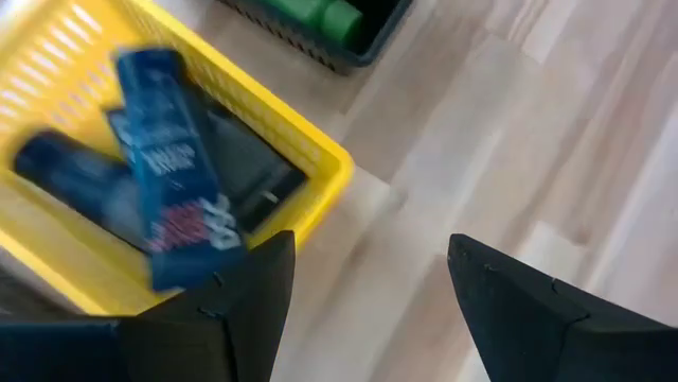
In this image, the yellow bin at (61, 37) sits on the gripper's left.
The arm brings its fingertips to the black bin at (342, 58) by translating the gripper 1.0 cm left, 6.0 cm up and 7.5 cm forward.
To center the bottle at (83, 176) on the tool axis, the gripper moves 14.1 cm left and 0.5 cm up.
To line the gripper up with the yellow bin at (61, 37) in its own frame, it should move 15.3 cm left and 7.1 cm up.
